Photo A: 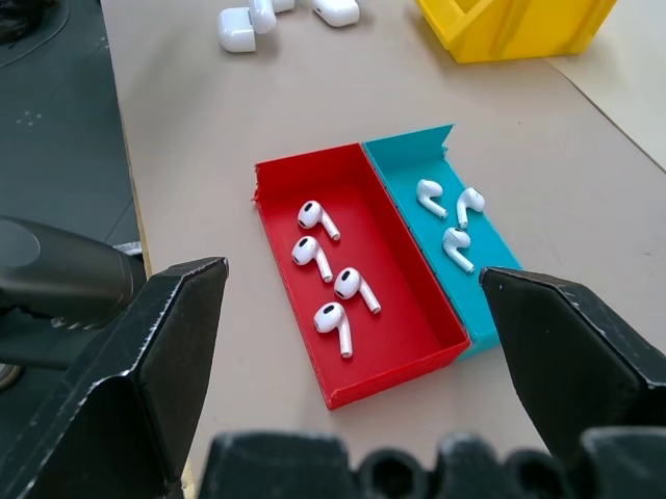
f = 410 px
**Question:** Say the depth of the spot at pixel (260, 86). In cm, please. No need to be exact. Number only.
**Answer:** 35

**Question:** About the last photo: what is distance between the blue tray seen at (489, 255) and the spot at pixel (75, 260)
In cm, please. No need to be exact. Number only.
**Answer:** 39

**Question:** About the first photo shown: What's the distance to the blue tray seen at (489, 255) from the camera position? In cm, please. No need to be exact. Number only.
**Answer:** 26

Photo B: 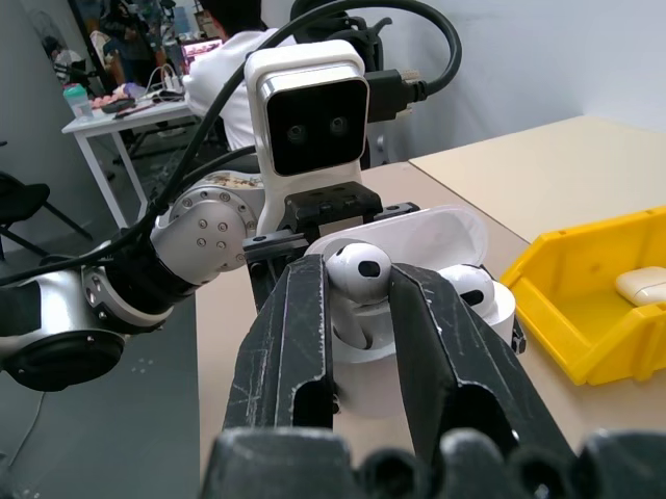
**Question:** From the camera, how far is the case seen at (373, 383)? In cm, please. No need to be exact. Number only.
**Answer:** 11

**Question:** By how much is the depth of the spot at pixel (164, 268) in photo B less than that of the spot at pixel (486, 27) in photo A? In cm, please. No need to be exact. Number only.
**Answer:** 9

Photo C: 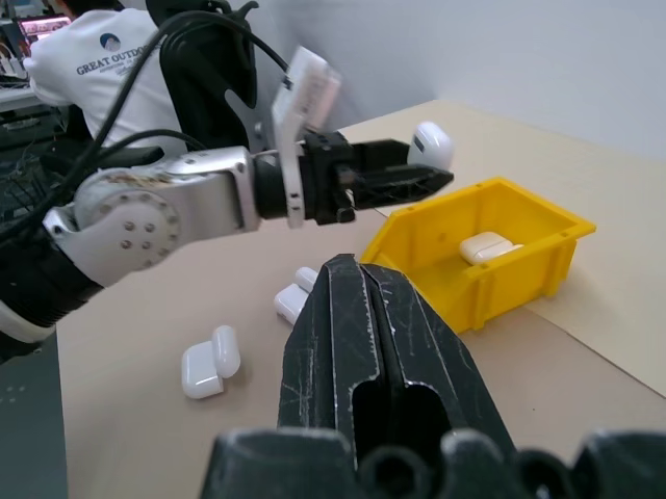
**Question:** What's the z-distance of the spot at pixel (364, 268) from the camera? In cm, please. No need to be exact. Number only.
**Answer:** 9

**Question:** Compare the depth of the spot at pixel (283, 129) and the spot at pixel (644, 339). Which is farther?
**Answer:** spot at pixel (644, 339)

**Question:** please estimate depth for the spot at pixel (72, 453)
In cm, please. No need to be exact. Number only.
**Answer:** 30

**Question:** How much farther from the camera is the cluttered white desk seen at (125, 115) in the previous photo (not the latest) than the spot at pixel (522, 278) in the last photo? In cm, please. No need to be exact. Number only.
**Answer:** 124

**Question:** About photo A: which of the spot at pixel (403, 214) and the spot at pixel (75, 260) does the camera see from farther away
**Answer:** spot at pixel (75, 260)

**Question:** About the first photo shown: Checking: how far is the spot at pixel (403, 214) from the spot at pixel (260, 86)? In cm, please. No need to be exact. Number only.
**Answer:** 19

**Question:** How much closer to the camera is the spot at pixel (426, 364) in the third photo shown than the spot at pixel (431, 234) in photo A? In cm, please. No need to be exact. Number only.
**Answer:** 21

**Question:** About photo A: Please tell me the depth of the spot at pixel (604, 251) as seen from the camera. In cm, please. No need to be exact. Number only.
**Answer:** 27

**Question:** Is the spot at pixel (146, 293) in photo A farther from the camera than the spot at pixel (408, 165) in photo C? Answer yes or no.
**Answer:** No.

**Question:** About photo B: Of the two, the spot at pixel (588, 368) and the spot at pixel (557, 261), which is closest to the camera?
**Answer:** spot at pixel (588, 368)

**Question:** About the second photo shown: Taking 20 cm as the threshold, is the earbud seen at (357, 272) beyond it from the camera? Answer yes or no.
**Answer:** No.

